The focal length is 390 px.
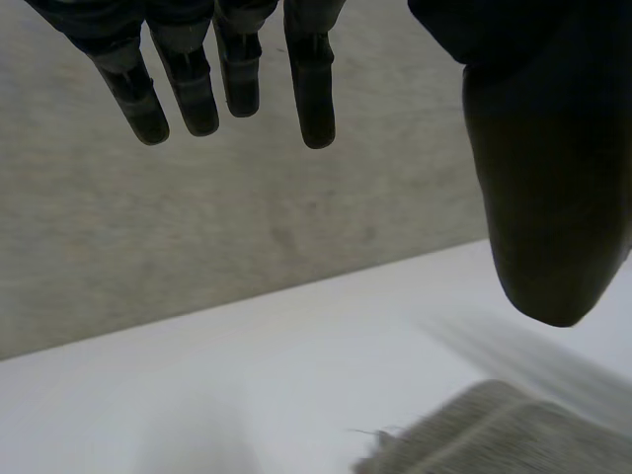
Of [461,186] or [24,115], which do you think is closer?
[24,115]

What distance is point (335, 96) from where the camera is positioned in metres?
0.706

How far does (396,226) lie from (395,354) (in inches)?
14.01

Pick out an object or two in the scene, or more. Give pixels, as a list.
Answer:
- towel (513,434)

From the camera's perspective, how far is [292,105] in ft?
2.238

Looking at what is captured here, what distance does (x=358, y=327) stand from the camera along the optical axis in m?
0.582

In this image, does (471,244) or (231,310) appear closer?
(231,310)

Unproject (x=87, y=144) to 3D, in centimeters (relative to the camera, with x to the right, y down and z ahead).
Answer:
(-34.9, -14.5, 58.5)

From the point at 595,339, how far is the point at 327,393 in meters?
0.350

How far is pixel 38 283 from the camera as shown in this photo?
0.600 meters

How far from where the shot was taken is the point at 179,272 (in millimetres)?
673

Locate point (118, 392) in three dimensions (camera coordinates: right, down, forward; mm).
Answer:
(-255, 197, 496)

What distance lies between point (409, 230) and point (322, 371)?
426 mm

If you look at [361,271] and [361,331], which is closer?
[361,331]

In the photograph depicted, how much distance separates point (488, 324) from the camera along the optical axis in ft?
1.798

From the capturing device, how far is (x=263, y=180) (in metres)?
0.692

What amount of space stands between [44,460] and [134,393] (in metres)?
0.109

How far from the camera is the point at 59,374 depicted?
0.549m
